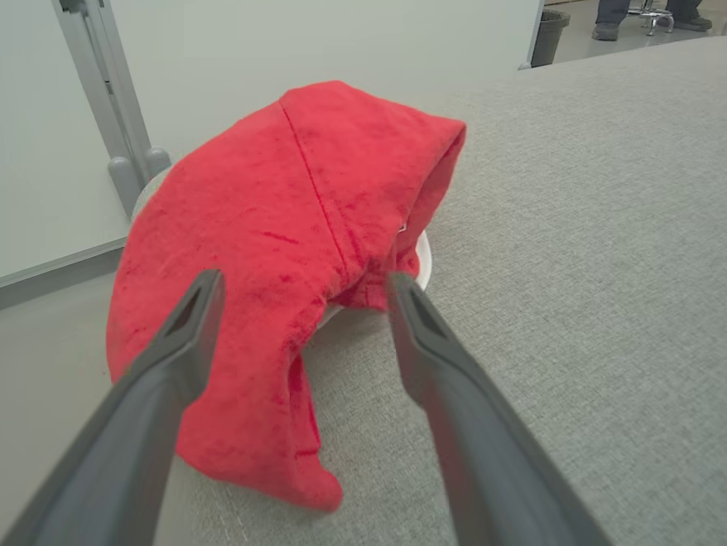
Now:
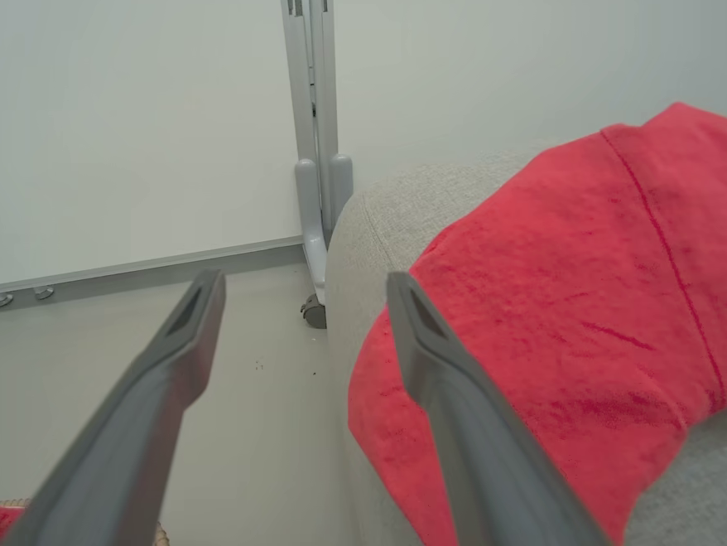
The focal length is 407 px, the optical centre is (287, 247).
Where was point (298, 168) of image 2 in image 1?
[112, 167]
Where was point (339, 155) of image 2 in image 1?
[153, 149]
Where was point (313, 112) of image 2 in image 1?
[114, 108]
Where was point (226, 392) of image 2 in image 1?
[72, 405]
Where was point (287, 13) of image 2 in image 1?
[61, 10]
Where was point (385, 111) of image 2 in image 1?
[189, 101]
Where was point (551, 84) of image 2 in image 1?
[334, 63]
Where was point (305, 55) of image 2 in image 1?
[91, 51]
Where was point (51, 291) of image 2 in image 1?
out of view
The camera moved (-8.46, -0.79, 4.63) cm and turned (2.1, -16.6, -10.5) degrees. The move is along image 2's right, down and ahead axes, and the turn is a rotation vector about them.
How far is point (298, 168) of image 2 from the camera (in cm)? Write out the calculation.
Match in image 1: (112, 167)
Lens distortion: small
Corrected for the turn = (112, 167) rotated by (-2.1, 16.6, 10.5) degrees = (254, 170)
Parallax in x = 254 - 298 = -44 px
Pixels from centre = 254 - 287 = -33 px
Depth = (focal length * move right - pixels from centre * move ahead) / parallax = (407 * (-8.46) - (-33) * 4.63) / (-44) = (-3443.22 - (-152.79)) / (-44) = -3290.43 / (-44) = 74.8 cm
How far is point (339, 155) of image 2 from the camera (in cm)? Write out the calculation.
Match in image 1: (153, 149)
Lens distortion: small
Corrected for the turn = (153, 149) rotated by (-2.1, 16.6, 10.5) degrees = (293, 158)
Parallax in x = 293 - 339 = -46 px
Pixels from centre = 293 - 287 = 6 px
Depth = (focal length * move right - pixels from centre * move ahead) / parallax = (407 * (-8.46) - 6 * 4.63) / (-46) = (-3443.22 - 27.78) / (-46) = -3471 / (-46) = 75.5 cm
